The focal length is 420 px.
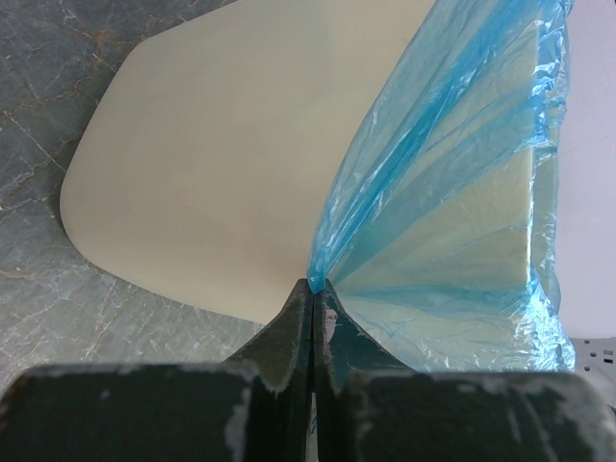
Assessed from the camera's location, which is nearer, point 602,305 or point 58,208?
point 58,208

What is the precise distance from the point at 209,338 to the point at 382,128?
0.948 feet

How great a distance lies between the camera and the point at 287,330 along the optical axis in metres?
0.094

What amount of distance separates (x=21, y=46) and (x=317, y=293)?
238 millimetres

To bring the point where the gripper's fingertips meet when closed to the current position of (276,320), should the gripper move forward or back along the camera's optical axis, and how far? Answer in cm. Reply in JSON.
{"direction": "back", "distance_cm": 4.7}

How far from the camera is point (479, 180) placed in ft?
0.459

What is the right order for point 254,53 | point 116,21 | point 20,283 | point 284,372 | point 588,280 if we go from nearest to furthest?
point 284,372, point 254,53, point 20,283, point 116,21, point 588,280

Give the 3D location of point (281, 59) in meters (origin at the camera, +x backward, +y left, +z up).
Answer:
(-0.193, 0.012, 0.080)

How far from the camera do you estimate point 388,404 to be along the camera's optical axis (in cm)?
3.0

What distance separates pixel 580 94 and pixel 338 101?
590 millimetres

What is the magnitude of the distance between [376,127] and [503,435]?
0.127 m

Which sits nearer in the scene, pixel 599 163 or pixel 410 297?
pixel 410 297

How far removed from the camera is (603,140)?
0.603 metres

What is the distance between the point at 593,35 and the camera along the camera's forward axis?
0.549m

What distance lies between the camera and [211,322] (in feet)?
1.231

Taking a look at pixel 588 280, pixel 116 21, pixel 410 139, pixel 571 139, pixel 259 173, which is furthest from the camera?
pixel 588 280

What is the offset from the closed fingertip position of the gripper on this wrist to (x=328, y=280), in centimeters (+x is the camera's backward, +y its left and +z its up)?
(1.3, -0.5, 0.3)

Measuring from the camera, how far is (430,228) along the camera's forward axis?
14.1cm

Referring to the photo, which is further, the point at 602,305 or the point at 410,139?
the point at 602,305

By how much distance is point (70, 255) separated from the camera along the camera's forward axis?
0.269 m

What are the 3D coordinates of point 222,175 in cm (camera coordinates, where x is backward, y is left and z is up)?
(-19.5, 4.0, 2.6)

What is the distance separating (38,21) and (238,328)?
0.939 ft

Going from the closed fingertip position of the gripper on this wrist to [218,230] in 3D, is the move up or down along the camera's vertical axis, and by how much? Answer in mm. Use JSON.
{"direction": "up", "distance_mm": 19}

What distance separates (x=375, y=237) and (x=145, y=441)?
11.8 centimetres

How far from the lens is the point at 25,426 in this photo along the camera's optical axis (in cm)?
3.0

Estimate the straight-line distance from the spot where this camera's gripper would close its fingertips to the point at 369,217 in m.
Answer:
0.032

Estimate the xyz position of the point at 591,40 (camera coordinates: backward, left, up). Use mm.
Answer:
(-553, -388, 260)
